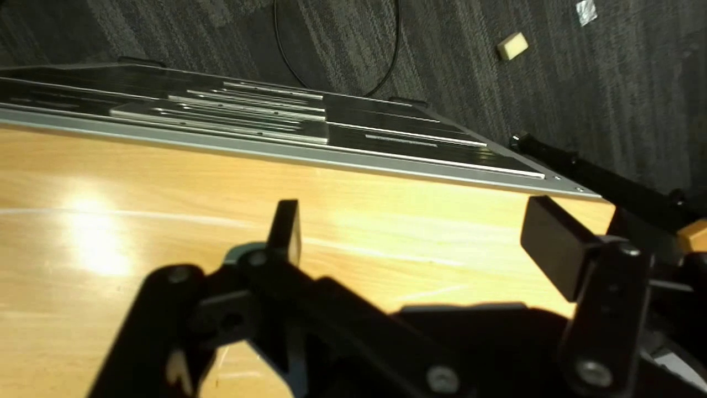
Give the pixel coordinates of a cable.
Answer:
[277,36]

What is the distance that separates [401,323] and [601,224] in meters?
0.349

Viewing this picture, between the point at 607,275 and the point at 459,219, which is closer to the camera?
the point at 607,275

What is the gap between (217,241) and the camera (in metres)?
0.346

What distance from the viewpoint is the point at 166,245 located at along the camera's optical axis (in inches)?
13.61

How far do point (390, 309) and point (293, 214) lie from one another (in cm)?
26.7

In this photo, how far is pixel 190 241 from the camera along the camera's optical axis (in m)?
0.345

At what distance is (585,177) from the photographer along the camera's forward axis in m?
1.178

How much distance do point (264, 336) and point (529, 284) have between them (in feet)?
1.081

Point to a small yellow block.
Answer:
[513,46]

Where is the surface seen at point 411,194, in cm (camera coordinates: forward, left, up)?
(33.7, -4.7, 0.5)

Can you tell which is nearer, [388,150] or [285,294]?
[285,294]

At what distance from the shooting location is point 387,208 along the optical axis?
0.341m

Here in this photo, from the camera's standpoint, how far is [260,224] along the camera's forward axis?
34.1 centimetres

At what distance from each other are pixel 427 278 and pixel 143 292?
0.303 metres

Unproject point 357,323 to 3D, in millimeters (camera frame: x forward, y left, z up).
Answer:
(81, -1, -24)

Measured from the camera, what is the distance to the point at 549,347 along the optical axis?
7.6cm

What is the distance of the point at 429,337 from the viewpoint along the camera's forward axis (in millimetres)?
81

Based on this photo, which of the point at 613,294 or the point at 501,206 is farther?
the point at 501,206
